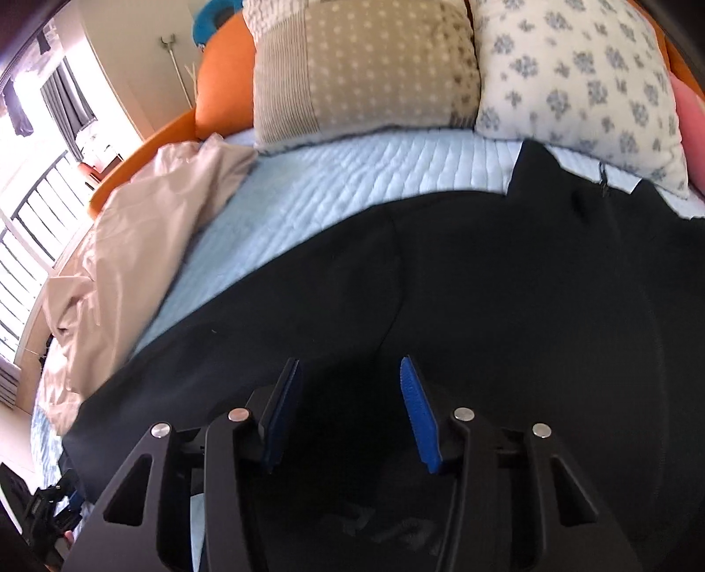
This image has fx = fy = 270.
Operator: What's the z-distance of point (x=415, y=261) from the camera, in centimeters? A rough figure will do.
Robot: 19 cm
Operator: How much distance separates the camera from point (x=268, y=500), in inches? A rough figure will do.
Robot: 5 in
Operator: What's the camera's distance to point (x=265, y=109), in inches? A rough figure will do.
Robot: 14 in
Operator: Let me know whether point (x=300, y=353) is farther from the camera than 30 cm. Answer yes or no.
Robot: no
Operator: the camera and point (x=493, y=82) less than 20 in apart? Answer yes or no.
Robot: yes
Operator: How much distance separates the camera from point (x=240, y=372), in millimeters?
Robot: 164 mm
